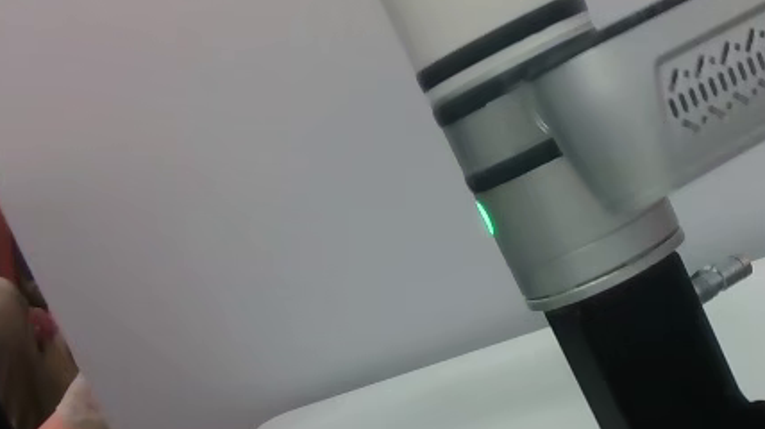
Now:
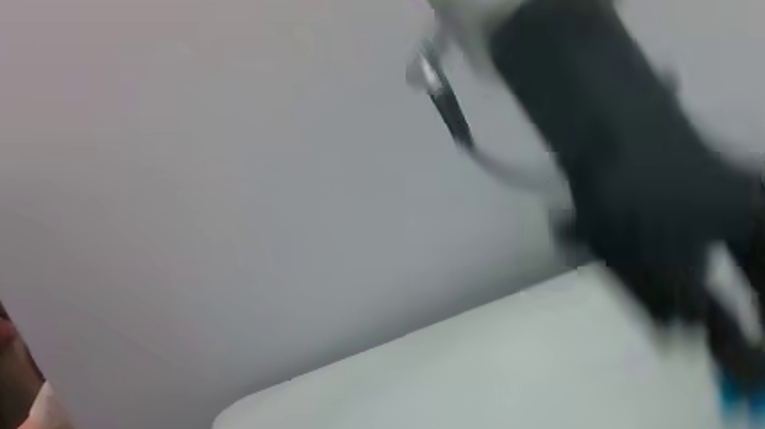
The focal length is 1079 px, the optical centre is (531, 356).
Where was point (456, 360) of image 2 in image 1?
[495, 390]
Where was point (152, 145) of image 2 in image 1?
[207, 159]
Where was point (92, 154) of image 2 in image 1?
[146, 165]
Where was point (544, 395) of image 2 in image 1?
out of view
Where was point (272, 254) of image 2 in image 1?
[318, 273]
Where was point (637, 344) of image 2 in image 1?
hidden
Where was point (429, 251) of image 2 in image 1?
[474, 277]
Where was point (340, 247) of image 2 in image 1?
[386, 269]
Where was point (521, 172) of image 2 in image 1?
hidden
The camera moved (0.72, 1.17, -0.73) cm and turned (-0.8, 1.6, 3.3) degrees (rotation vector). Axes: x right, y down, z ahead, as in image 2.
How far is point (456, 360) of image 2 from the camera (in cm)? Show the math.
In image 1: (495, 390)
Lens distortion: small
Without the rotation = (495, 390) rotated by (0.8, -1.6, -3.3) degrees = (466, 378)
Shift in y = 378 - 360 = 18 px
Pixels from centre = 378 - 356 = 22 px
Depth = (focal length * move down - pixels from centre * move ahead) / shift = (1079 * 1.17 - 22 * (-0.73)) / 18 = (1262.43 - (-16.06)) / 18 = 1278.49 / 18 = 71.0 cm
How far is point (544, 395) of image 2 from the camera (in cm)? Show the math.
In image 1: out of view, so can't triangulate
Estimated depth ~ 62.7 cm
